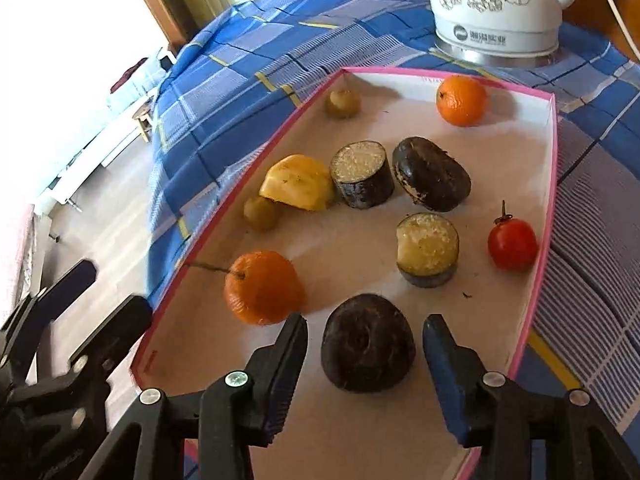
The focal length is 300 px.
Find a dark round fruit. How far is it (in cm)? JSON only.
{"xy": [368, 342], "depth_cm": 10.5}
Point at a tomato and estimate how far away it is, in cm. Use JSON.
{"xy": [513, 243], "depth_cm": 13.3}
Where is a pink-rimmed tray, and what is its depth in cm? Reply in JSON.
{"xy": [549, 171], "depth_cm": 14.5}
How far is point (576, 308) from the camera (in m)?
0.129
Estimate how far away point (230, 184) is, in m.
0.211
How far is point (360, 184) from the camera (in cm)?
16.8
